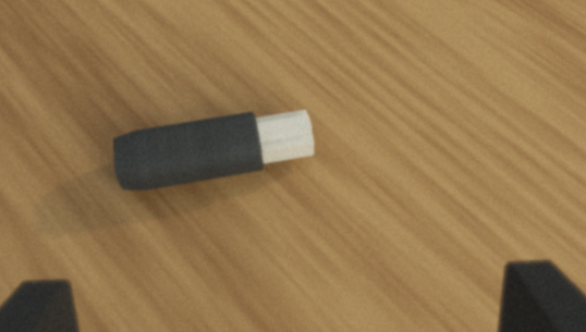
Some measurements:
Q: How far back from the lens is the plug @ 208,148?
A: Roughly 16.8 centimetres.
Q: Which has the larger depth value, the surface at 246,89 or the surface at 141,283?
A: The surface at 246,89.
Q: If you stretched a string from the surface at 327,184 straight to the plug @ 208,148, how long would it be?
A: Roughly 3.6 centimetres.
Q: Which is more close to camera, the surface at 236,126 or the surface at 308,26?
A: The surface at 236,126.
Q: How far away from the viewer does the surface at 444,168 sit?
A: Roughly 17.9 centimetres.
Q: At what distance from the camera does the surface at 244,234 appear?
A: Roughly 16.9 centimetres.
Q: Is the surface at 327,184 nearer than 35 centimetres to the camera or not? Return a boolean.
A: True
